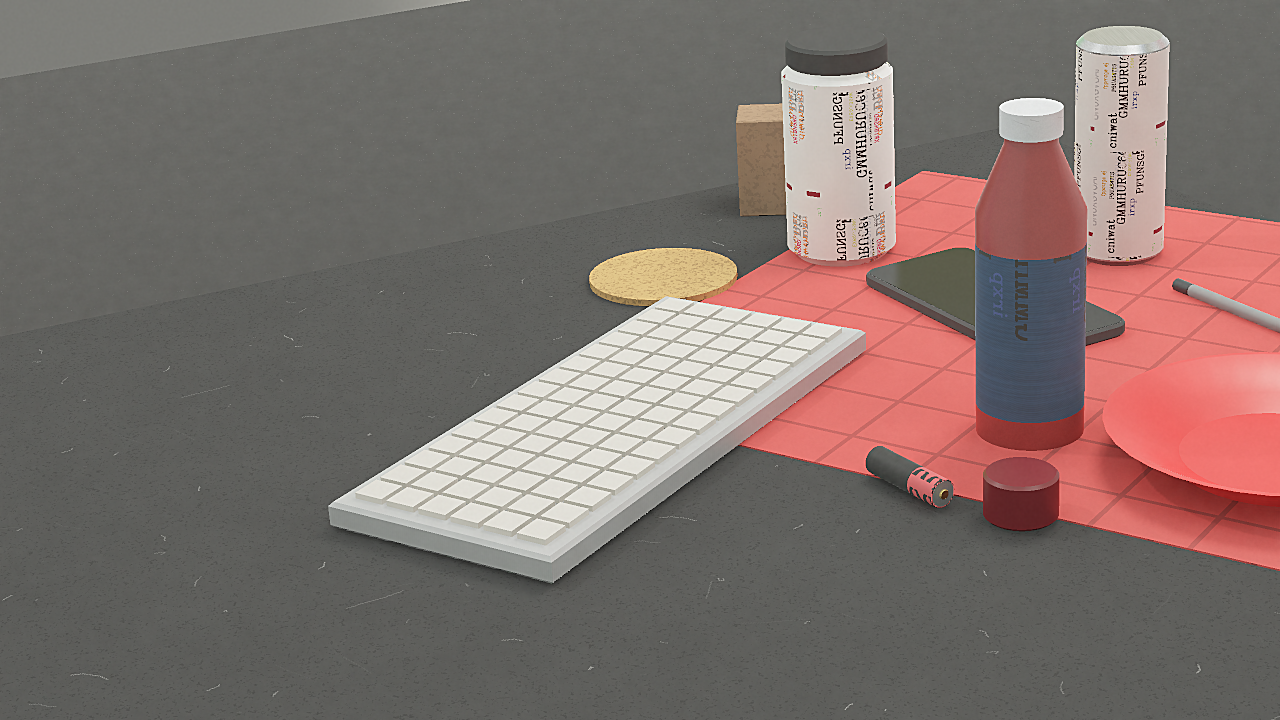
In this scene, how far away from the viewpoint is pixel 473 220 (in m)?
4.312

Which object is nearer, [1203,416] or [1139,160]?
[1203,416]

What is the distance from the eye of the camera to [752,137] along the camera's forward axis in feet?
4.813

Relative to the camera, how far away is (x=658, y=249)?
1425mm

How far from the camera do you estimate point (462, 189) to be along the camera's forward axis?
176.77 inches

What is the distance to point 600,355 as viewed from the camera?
4.057 ft

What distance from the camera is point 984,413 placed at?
1142 mm

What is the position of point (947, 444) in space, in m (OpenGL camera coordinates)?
(0.153, -0.042, -1.146)

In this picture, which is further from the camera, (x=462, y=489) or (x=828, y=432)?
(x=828, y=432)

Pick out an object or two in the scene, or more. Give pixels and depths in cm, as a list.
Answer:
- jar (839,145): 135.4 cm
- can (1122,141): 132.9 cm

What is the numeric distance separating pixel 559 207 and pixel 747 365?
10.372ft

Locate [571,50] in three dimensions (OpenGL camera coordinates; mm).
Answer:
(-162, 730, -5423)

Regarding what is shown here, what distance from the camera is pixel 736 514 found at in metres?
1.090

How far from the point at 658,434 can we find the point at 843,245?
287mm

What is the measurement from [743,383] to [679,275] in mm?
203

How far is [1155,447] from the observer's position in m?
1.106

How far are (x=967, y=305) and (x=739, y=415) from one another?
200 mm

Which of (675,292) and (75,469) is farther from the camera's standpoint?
(675,292)
